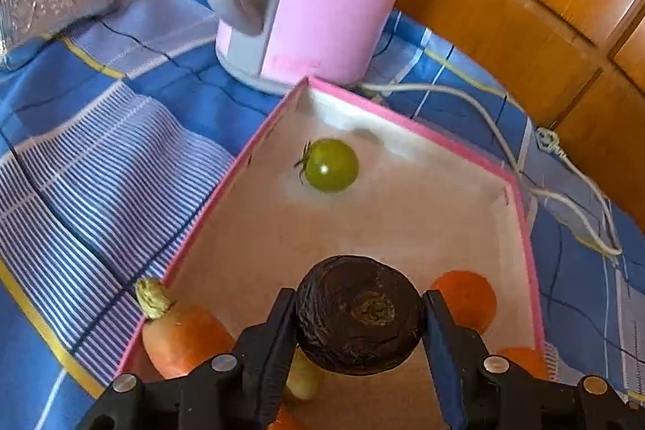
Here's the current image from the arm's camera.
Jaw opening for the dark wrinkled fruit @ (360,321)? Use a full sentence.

For the dark wrinkled fruit @ (360,321), the width is 4.0cm.

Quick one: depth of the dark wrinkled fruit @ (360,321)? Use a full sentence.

The dark wrinkled fruit @ (360,321) is at a depth of 9.8cm.

